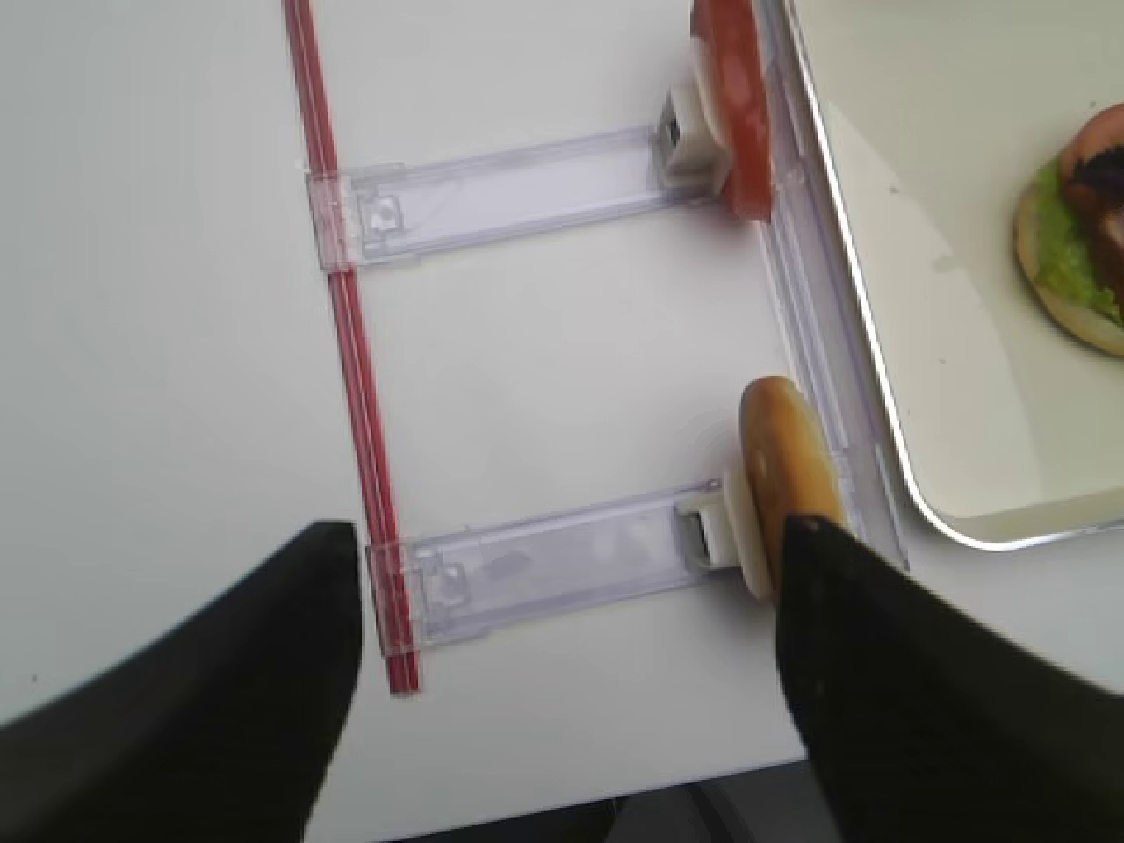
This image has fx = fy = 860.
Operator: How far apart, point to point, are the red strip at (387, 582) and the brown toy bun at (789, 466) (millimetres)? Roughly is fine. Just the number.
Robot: 154
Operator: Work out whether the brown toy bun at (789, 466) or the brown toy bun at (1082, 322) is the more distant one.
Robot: brown toy bun at (1082, 322)
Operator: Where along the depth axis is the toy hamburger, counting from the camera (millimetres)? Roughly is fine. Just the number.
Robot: 306
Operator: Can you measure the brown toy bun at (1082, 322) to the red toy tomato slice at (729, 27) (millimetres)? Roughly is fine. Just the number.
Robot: 165
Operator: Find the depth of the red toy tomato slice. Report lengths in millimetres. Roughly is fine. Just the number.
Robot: 276
